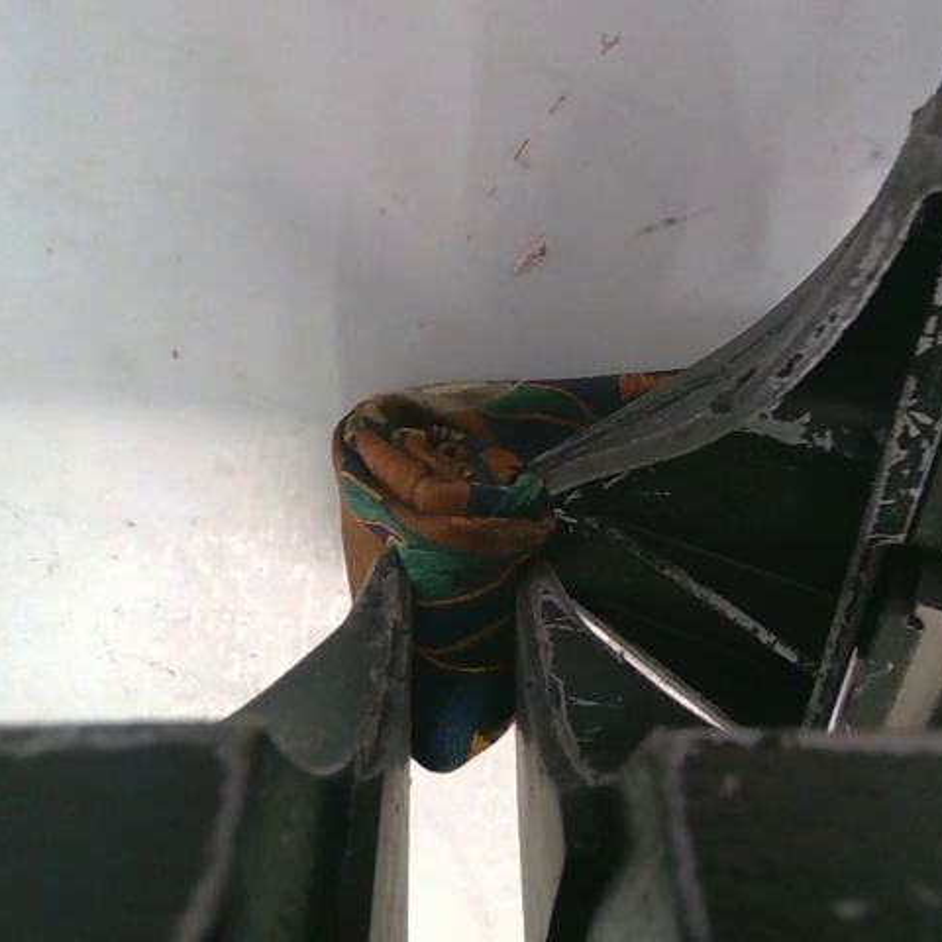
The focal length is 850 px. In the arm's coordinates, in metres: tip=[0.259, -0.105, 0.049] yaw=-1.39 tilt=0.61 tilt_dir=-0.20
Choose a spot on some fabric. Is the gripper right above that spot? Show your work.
Fabric: at (432, 442)
Spot straight below the gripper: (475, 573)
Error right in the picture ≈ -0.004 m
Error up in the picture ≈ 0.020 m
Picture right, in the arm's axes = (cos(yaw), sin(yaw)) = (cos(-1.39), sin(-1.39)) = (0.180, -0.984)
Picture up, in the arm's axes = (-sin(yaw), cos(yaw)) = (0.984, 0.180)
Move = error right · picture right + error up · picture up = -0.004 · (0.180, -0.984) + 0.020 · (0.984, 0.180) = (0.019, 0.008) m
Target = tip + move = (0.259, -0.105) + (0.019, 0.008) = (0.278, -0.097) m
Length of the move = √(0.019² + 0.008²) = 0.021 m
Lined up (within 0.02 m)? 0.021 ≥ 0.02, so no
